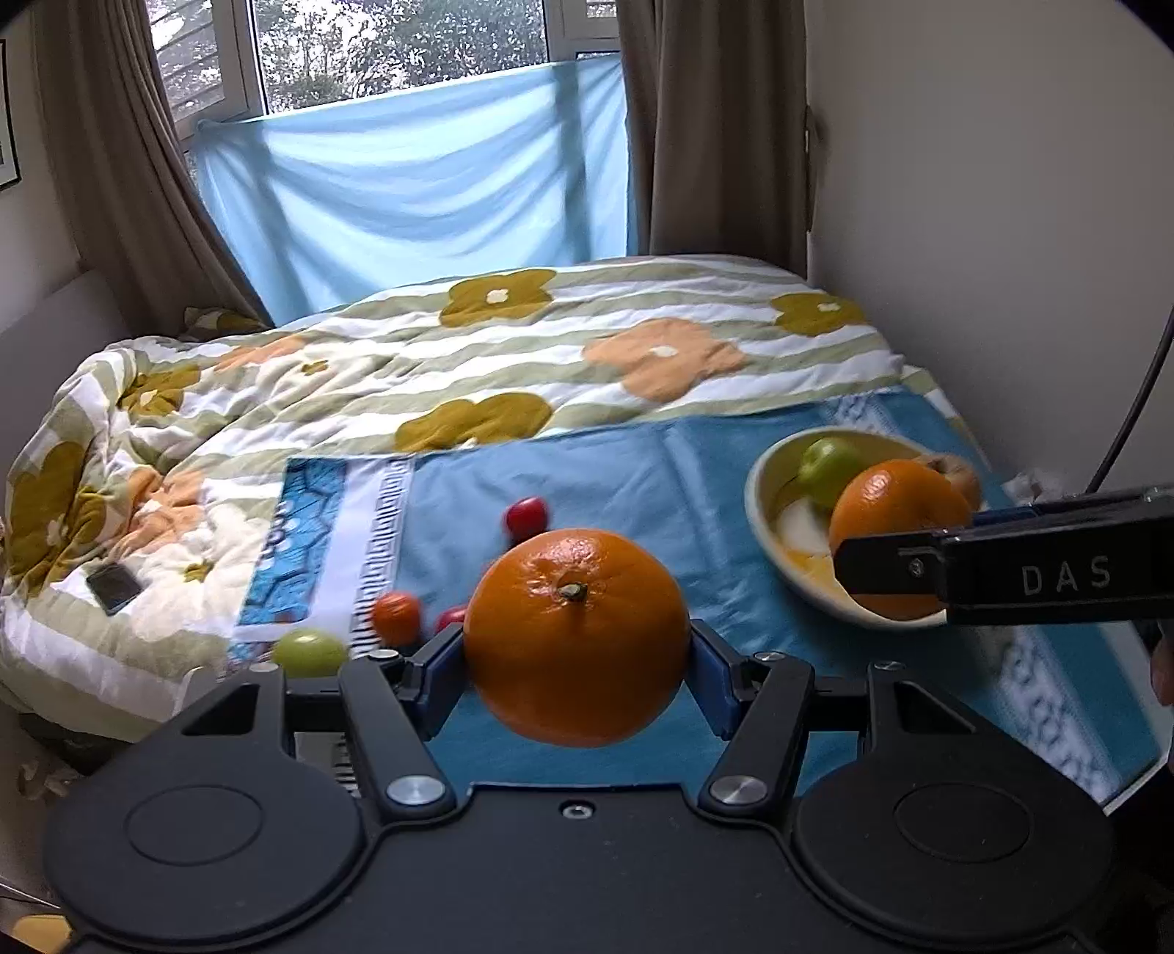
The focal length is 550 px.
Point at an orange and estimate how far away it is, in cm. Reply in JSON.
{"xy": [577, 624], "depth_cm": 11.7}
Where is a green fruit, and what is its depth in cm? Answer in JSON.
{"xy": [829, 465], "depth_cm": 36.6}
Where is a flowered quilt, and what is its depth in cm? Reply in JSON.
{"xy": [156, 459], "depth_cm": 85.0}
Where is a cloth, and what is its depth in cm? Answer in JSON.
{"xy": [336, 203], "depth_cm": 132.5}
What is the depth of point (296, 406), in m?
0.947
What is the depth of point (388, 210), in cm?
137.7
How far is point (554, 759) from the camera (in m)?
0.276
